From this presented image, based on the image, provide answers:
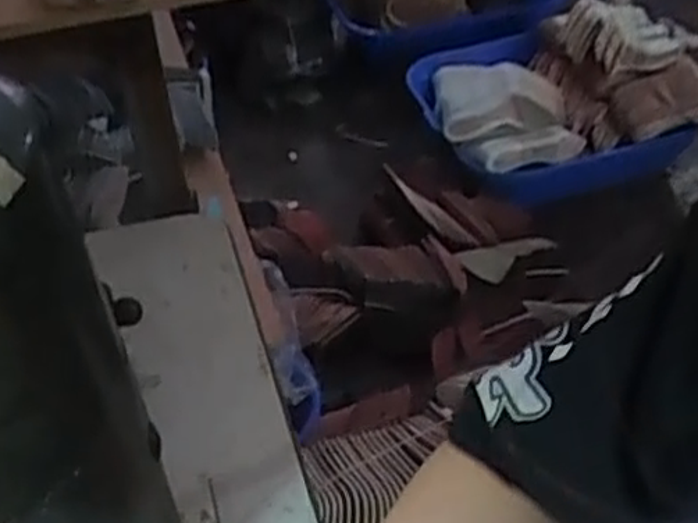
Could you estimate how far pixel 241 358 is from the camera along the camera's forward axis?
0.72m

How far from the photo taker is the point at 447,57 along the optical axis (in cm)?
191.5

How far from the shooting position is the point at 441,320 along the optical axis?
1.66 metres

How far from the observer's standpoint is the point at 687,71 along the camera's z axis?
1785 mm

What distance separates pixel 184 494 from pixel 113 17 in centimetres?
37.0

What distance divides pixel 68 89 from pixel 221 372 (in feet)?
1.49

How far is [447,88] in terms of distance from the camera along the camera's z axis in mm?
1869

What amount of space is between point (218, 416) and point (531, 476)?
36.1 centimetres

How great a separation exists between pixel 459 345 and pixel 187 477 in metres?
0.87

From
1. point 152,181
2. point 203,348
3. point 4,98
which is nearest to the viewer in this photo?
point 4,98

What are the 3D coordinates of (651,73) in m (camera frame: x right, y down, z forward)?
(0.542, -0.333, 1.768)

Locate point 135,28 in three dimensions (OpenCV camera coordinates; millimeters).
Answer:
(-171, -182, 746)

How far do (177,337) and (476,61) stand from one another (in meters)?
1.31

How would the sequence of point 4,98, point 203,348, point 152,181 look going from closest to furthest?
point 4,98, point 203,348, point 152,181

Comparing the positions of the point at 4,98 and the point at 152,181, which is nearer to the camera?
the point at 4,98

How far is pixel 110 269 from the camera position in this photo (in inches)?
29.78

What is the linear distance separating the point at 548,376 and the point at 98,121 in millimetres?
831

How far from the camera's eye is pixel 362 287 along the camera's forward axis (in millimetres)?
1636

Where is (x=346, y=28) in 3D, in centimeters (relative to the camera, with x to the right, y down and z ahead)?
(-1.1, -50.6, 211.5)

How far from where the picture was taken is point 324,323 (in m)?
1.58

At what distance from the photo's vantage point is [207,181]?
1.33 metres
